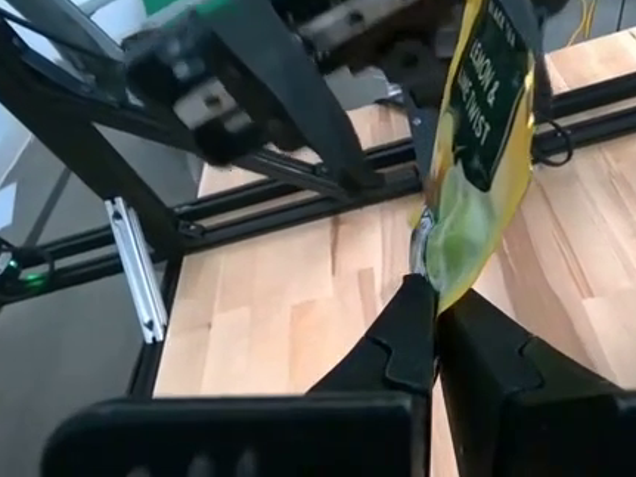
Where is the yellow-green tea sachet at (477, 123) left-right relative to the gripper fingers, and how far? Answer in centimetres. Tell me briefly.
Close to 0.6 centimetres right.
To aim straight at the yellow-green tea sachet at (477, 123), how far up or down in the tool frame should the gripper travel? Answer in centimetres. Tell me briefly.
Target offset 3.9 centimetres up.
What's the range from the camera to the yellow-green tea sachet at (477, 123)? Answer in centimetres. Tell me briefly.
Maybe 9.6 centimetres.
